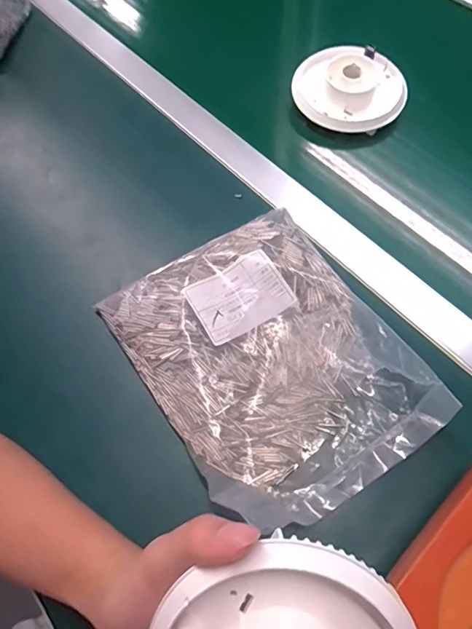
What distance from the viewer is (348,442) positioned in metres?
0.331

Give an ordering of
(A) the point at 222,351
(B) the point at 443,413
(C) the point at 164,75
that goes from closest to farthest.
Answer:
1. (B) the point at 443,413
2. (A) the point at 222,351
3. (C) the point at 164,75

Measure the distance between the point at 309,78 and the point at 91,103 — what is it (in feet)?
0.912

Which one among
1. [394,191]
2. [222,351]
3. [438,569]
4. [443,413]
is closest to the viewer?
[438,569]

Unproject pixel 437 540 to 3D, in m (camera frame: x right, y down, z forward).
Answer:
(0.115, 0.129, 0.248)

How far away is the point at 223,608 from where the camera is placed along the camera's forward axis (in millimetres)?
203

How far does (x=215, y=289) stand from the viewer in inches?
14.52

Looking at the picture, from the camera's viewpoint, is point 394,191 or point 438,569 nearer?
point 438,569

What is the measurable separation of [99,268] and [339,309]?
384 mm

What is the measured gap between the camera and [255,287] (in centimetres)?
36.8

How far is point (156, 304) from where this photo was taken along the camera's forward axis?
1.223 ft

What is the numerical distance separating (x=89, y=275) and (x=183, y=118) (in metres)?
0.806

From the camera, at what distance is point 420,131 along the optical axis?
19.86 inches

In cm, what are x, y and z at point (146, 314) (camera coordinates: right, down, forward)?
(-7.6, 0.0, 36.9)

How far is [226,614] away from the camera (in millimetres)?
203

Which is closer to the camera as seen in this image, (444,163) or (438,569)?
(438,569)

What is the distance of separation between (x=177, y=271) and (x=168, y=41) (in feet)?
2.866

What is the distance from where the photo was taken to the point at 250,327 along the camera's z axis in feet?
1.164

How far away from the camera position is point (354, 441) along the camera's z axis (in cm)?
33.1

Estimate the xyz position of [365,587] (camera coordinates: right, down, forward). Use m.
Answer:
(0.059, 0.124, 0.196)

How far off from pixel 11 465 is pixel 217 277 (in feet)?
0.681

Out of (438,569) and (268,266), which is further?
(268,266)

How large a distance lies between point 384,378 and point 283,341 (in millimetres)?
85
